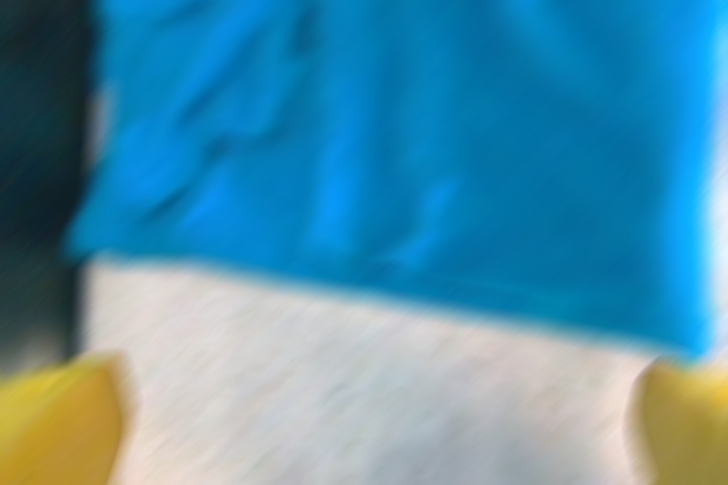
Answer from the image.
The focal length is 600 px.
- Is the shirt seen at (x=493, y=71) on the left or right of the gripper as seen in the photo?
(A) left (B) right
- (B)
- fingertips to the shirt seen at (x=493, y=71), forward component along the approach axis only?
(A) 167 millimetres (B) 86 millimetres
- (A)
